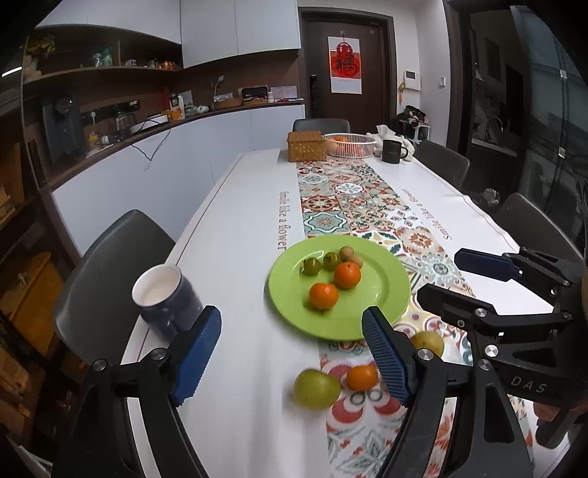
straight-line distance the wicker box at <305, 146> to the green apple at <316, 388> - 34 in
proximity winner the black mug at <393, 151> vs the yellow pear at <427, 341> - The yellow pear
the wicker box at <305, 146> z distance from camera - 33 in
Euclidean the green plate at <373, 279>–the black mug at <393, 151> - 28 in
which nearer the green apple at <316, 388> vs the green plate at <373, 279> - The green apple
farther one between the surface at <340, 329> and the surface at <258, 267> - The surface at <258, 267>
